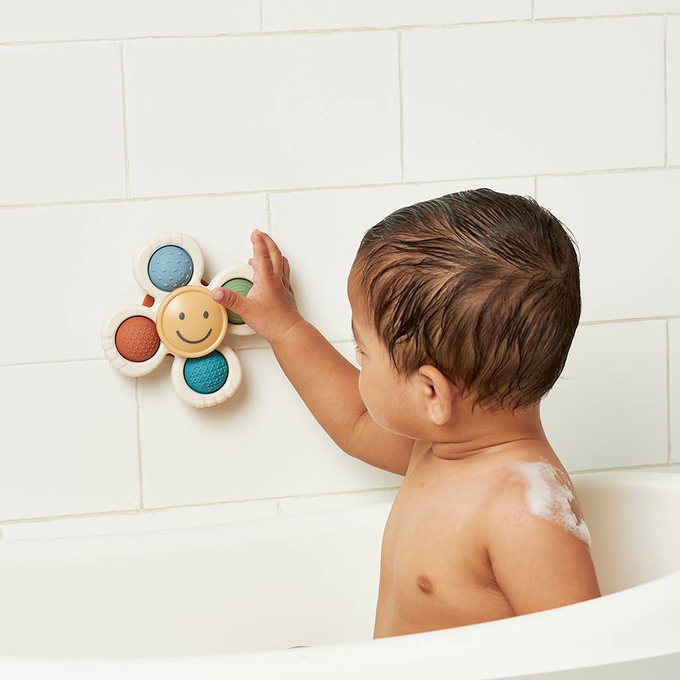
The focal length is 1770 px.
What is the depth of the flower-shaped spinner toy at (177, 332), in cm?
126.4
